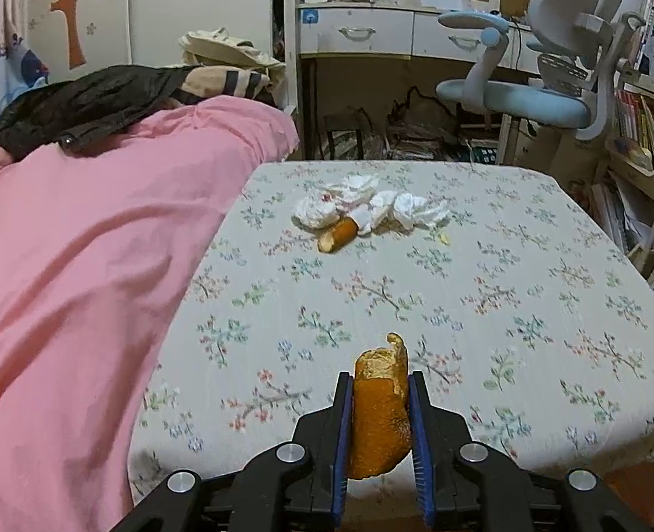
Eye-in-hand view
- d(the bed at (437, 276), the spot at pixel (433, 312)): 5.2 centimetres.
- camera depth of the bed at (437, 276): 32.6 centimetres.
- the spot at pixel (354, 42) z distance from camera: 112.4 centimetres.
